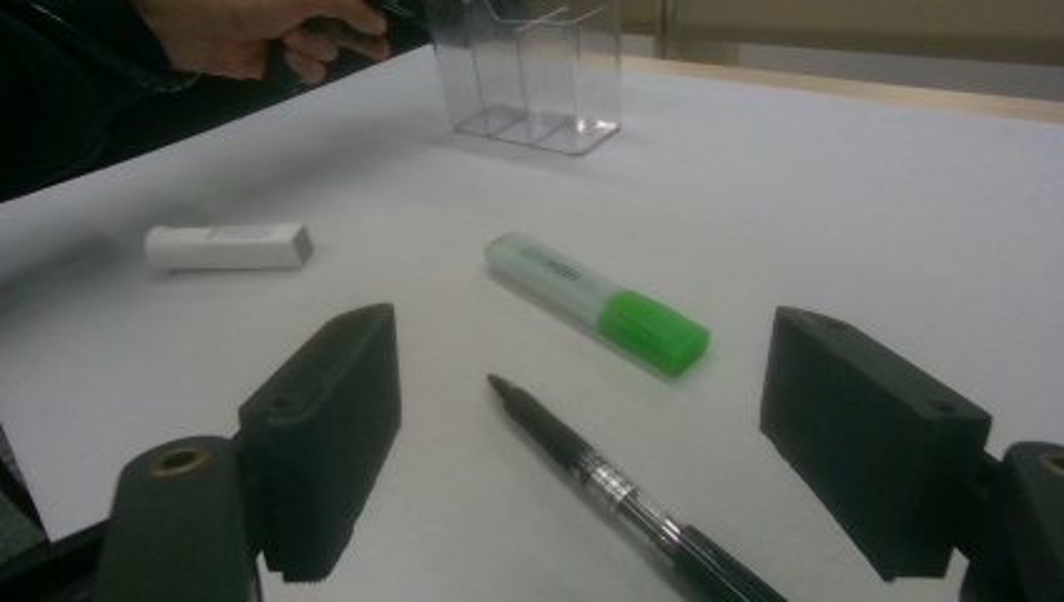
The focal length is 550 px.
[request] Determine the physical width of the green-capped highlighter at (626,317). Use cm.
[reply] I'd put it at 2 centimeters.
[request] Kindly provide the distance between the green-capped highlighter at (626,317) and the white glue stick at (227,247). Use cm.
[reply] About 22 centimeters apart.
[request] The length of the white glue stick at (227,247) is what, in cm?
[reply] About 9 centimeters.
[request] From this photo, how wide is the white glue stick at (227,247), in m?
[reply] Probably around 0.02 meters.
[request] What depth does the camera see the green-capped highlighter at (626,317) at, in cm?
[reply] Roughly 22 centimeters.
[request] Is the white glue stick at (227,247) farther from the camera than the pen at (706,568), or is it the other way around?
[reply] The more distant is the white glue stick.
